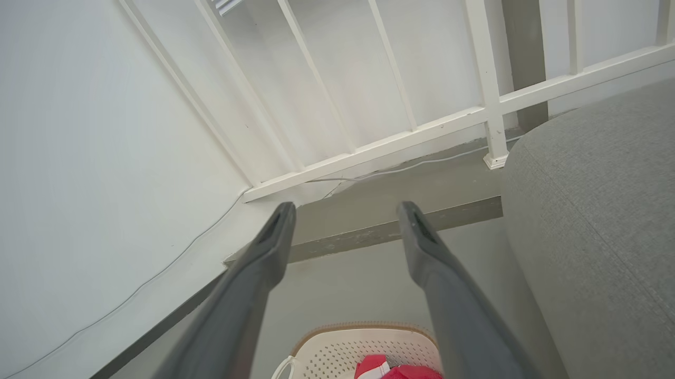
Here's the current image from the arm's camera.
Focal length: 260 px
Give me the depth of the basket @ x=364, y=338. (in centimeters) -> 45.7 cm
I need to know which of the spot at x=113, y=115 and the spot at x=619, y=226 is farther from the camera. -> the spot at x=113, y=115
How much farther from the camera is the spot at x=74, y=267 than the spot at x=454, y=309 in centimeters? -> 65.9 cm
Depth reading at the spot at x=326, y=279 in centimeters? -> 75.4 cm
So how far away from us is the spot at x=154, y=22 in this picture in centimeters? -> 69.3 cm
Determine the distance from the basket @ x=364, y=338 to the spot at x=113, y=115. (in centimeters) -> 85.8 cm
